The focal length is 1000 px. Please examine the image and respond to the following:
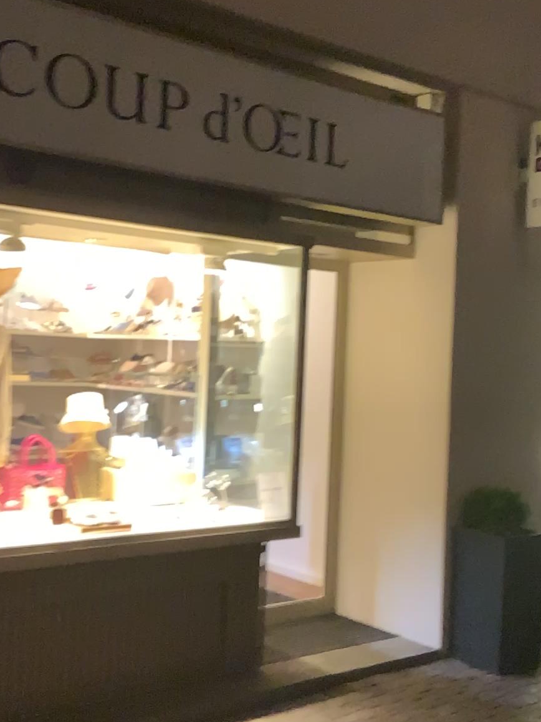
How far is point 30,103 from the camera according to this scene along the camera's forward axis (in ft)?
12.8

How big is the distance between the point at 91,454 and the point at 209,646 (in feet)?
3.55

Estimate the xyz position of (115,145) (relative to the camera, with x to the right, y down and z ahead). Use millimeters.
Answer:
(-642, -892, 4167)

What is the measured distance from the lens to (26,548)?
158 inches

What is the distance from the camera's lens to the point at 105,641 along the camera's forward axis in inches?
179

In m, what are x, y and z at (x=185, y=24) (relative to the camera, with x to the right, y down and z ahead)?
(-0.37, -1.47, 4.34)

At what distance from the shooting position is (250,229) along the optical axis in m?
4.74

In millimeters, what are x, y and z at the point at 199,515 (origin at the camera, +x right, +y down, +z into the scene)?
(-323, 704, 4628)

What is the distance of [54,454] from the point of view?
16.1 ft

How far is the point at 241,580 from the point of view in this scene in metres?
4.83

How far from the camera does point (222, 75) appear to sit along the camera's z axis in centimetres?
449

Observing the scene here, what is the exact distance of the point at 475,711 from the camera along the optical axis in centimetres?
453

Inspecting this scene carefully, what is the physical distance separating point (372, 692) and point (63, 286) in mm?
2448

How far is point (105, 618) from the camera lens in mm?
4515
